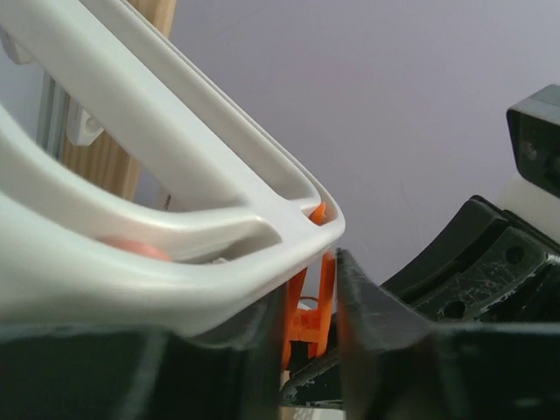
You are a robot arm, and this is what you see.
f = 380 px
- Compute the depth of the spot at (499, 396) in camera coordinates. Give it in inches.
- 1.1 inches
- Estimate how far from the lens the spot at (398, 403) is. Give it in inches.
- 2.1 inches
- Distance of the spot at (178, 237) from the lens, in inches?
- 4.2 inches
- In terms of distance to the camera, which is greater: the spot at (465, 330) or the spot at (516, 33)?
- The spot at (516, 33)
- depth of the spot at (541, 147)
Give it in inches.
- 6.3 inches
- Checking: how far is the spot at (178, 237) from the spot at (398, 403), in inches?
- 2.8 inches
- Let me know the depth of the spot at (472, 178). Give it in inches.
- 22.4 inches
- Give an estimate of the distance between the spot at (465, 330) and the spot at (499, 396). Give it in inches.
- 0.2 inches
